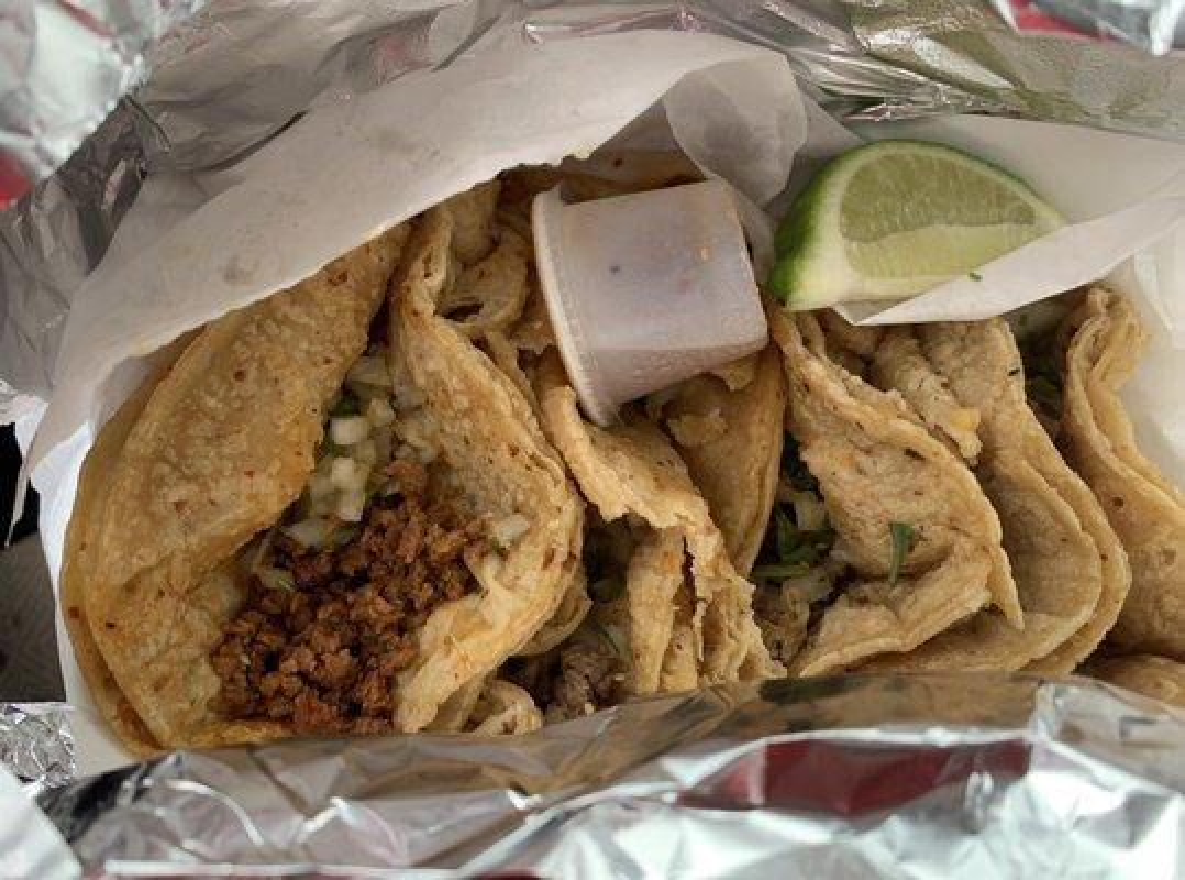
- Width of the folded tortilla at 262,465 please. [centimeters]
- about 10.3 cm
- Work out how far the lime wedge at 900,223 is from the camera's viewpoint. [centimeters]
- about 53.3 cm
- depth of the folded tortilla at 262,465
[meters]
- about 0.504 m
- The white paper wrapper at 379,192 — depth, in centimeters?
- about 50.0 cm
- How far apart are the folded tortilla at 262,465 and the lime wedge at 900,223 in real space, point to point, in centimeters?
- about 14.7 cm
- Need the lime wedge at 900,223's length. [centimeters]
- about 5.7 cm
